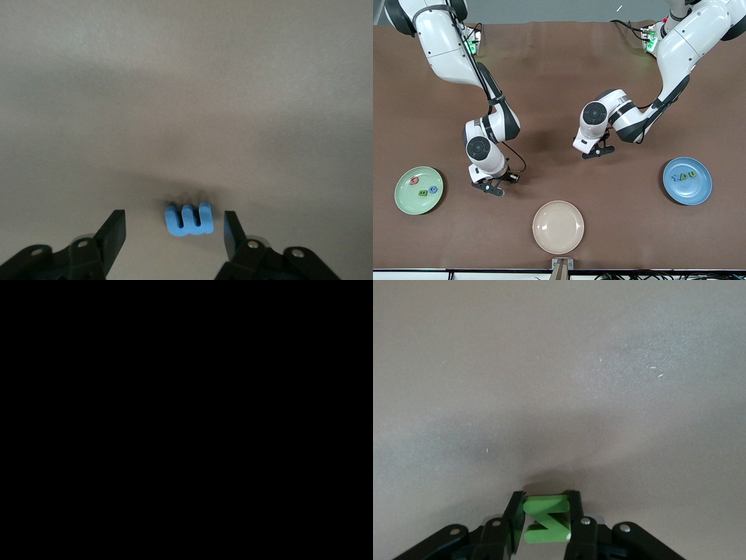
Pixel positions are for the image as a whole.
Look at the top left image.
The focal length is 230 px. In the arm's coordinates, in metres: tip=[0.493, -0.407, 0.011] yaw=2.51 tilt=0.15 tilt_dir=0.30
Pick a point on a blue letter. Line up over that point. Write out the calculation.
Blue letter: at (188, 219)
Where the gripper would land: (175, 223)
Gap right in the image ≈ 0.010 m
Gap up in the image ≈ 0.003 m
Image right, in the arm's axes = (cos(yaw), sin(yaw)) = (cos(2.51), sin(2.51)) = (-0.807, 0.590)
Image up, in the arm's axes = (-sin(yaw), cos(yaw)) = (-0.590, -0.807)
Move = gap right · image right + gap up · image up = 0.010 · (-0.807, 0.590) + 0.003 · (-0.590, -0.807) = (-0.010, 0.003) m
New position = tip + move = (0.493, -0.407) + (-0.010, 0.003) = (0.483, -0.404) m
Distance to move = √((-0.010)² + 0.003²) = 0.010 m
Lined up to begin with (within 0.02 m)? 0.010 < 0.02, so yes
